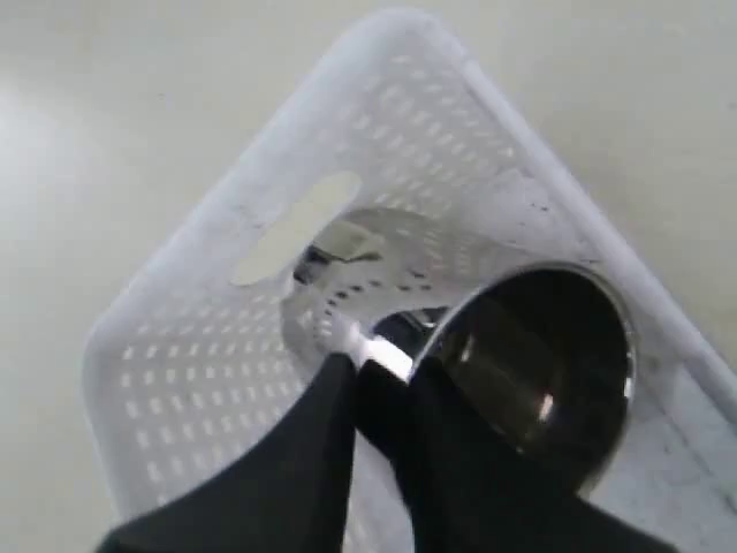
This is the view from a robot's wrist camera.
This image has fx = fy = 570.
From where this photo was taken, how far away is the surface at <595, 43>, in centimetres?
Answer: 17.7
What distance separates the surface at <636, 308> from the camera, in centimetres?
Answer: 16.7
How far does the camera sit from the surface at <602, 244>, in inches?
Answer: 6.8
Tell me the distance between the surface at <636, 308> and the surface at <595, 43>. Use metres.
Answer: 0.082
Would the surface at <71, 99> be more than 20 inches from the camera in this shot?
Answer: No.
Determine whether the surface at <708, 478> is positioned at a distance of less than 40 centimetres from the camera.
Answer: Yes.
